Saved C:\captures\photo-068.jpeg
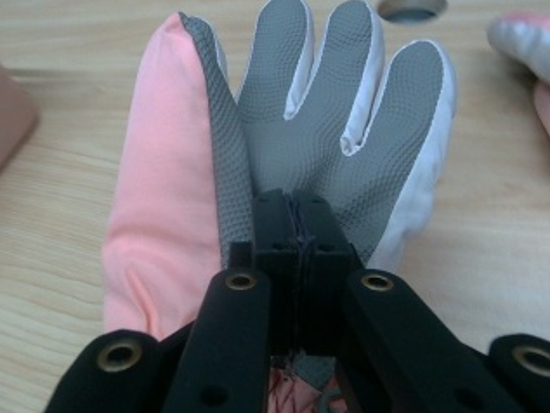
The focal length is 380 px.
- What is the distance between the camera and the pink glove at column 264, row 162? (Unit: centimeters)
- I'd say 14.6 cm.
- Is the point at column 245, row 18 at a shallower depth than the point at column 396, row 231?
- no
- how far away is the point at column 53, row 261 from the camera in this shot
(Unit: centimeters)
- Roughly 21.8 cm.
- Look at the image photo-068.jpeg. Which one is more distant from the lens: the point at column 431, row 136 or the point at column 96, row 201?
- The point at column 96, row 201 is the more distant one.
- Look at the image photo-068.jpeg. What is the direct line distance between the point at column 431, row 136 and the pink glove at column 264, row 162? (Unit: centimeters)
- Around 6.0 cm, point to point.
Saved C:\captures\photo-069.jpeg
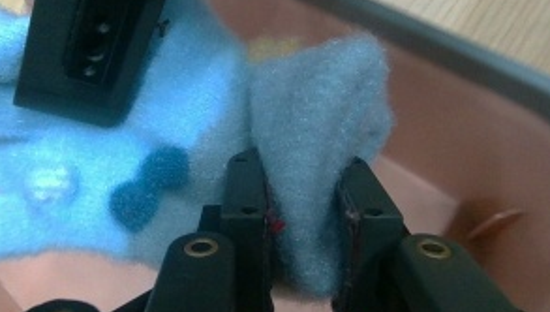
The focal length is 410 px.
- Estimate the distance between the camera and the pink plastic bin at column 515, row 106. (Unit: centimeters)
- That's 11.9 cm.
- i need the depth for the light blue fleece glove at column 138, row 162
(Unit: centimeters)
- 10.0 cm or so.
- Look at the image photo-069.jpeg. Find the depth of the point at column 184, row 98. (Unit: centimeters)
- Close to 9.9 cm.
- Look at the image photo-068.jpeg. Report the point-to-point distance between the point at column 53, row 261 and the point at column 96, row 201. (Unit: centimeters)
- Roughly 4.5 cm.
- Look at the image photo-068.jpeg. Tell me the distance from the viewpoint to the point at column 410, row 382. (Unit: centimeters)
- I'd say 5.0 cm.
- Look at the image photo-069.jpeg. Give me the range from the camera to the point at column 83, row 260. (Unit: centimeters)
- 20.7 cm.
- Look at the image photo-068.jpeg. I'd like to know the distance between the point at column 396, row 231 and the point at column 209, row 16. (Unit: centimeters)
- Somewhere around 30.5 cm.
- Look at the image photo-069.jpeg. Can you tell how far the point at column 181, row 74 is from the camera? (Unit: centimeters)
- I'd say 10.9 cm.
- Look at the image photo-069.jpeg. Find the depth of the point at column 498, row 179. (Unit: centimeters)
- 14.7 cm, roughly.
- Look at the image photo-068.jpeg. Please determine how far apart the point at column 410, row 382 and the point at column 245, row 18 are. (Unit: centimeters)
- It comes to 33.6 cm.
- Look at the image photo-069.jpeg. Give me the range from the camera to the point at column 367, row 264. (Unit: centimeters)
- The point at column 367, row 264 sits about 7.7 cm away.
